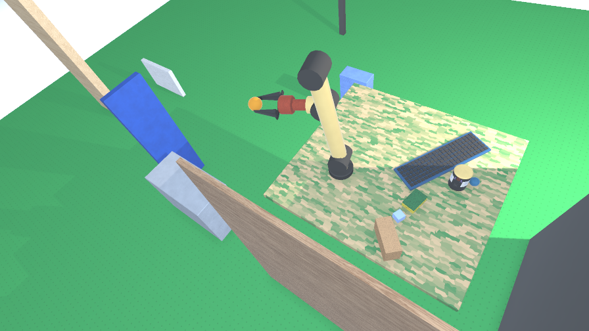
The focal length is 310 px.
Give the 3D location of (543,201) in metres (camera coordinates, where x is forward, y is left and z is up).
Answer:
(2.074, -1.669, -0.245)

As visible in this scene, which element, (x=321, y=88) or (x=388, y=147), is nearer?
(x=321, y=88)

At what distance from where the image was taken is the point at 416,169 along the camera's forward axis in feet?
4.68

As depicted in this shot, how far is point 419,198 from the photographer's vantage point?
52.21 inches

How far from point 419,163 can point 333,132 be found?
1.595ft

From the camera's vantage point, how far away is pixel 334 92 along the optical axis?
1205 millimetres

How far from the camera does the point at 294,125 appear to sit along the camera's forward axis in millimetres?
2807

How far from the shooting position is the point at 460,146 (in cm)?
145.8

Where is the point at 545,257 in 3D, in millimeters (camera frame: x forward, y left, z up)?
(1582, -1287, -469)

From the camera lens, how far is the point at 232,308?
199.8cm

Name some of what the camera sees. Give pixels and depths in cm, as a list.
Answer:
- block (398, 215): 129.1 cm
- can (460, 177): 126.8 cm
- box (388, 238): 118.2 cm
- keyboard (441, 160): 142.8 cm

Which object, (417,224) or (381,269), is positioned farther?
(381,269)

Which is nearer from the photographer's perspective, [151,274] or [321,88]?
[321,88]

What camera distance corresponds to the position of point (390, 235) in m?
1.19

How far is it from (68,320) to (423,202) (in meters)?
2.42

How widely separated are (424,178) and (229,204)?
901 mm

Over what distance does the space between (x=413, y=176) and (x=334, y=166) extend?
362 millimetres

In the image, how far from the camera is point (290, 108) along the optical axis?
1.25 meters
